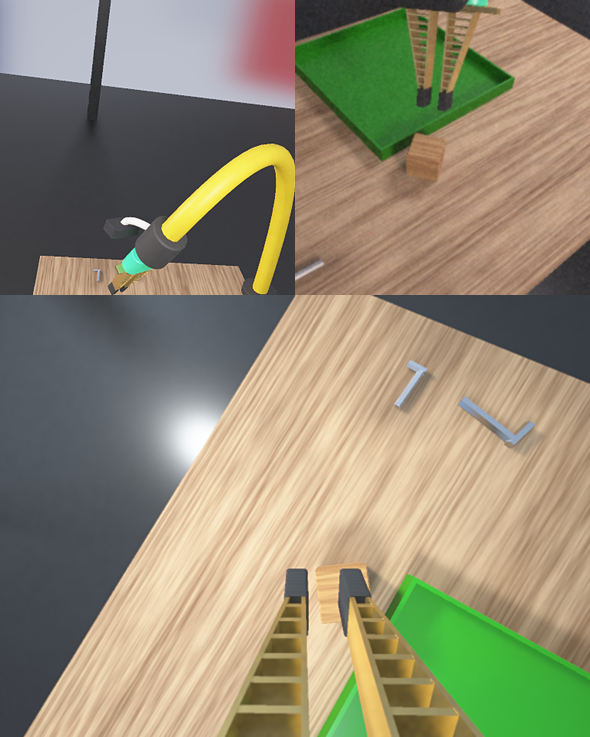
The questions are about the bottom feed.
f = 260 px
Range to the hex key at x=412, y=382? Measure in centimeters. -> The hex key at x=412, y=382 sits about 24.4 cm away.
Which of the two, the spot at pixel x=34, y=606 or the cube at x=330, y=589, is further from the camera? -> It's the spot at pixel x=34, y=606.
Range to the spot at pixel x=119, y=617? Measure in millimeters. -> Around 271 mm.
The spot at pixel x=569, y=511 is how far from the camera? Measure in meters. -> The spot at pixel x=569, y=511 sits about 0.221 m away.
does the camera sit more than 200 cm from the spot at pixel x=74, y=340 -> No.
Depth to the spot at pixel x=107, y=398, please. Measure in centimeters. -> Close to 109.7 cm.
